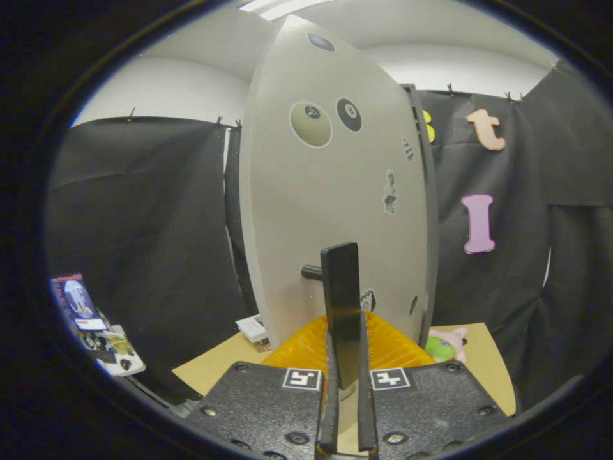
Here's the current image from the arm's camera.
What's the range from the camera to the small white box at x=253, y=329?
29.0 inches
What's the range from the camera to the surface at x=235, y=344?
30.3 inches
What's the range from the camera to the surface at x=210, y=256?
44.3 inches
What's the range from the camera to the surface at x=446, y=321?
30.9 inches
